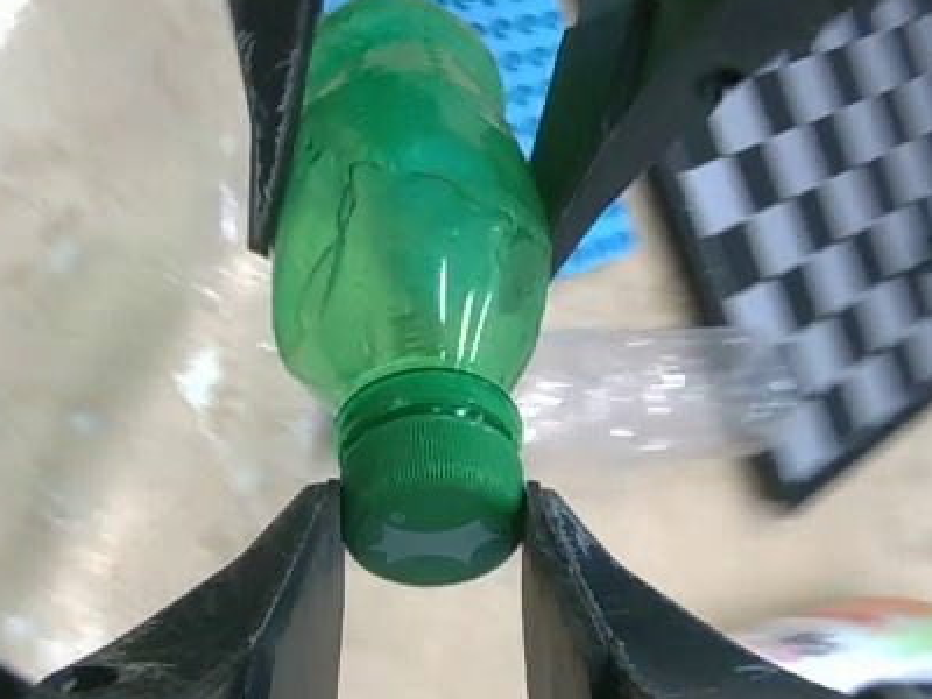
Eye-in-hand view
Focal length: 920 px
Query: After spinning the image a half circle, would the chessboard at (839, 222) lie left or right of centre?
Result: left
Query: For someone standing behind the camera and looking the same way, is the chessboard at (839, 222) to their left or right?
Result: right
